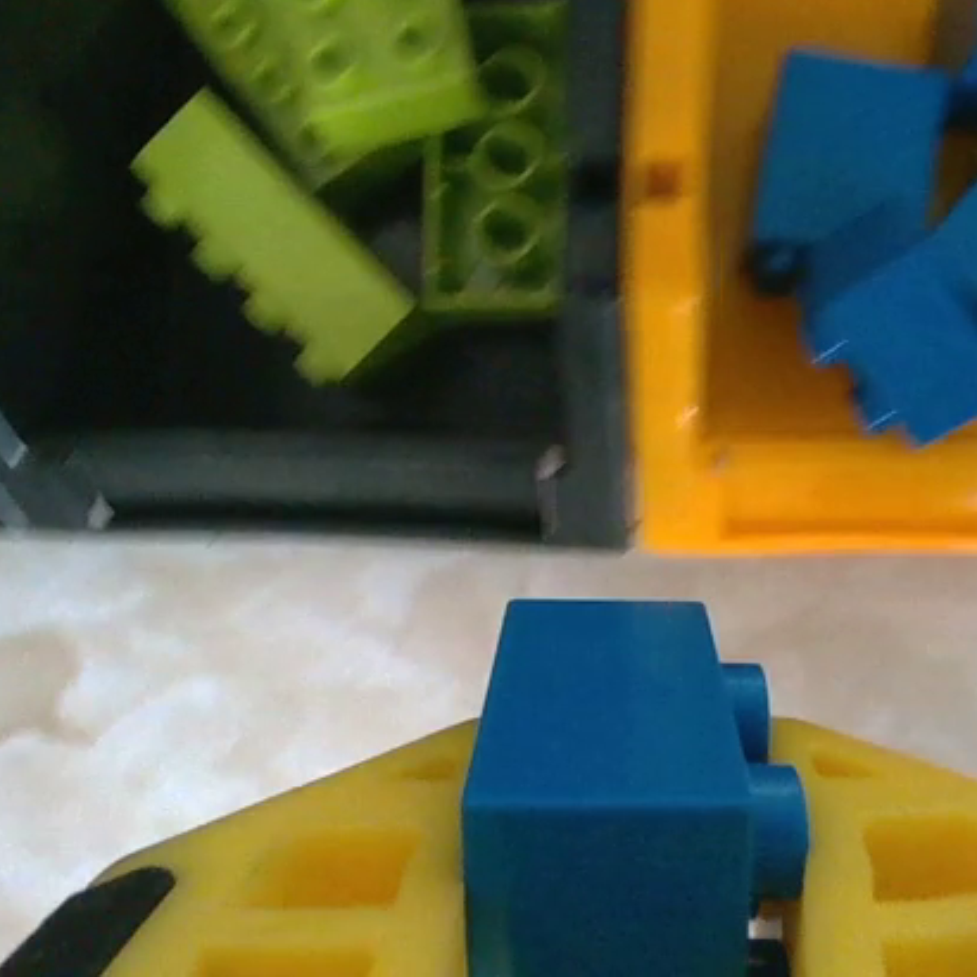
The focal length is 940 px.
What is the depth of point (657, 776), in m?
0.066
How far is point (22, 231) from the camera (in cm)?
16.9
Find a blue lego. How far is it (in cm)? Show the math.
Position in the image: (607, 790)
Endpoints: (464, 788), (802, 788)
Size in the image = 802 - 464 = 338 px
Physical size ≈ 2.5 cm
Depth = focal length × physical size / size in the image = 940 × 2.5 / 338 = 7.0 cm
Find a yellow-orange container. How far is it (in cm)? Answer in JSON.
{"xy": [683, 193], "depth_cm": 13.6}
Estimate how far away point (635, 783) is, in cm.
6.5
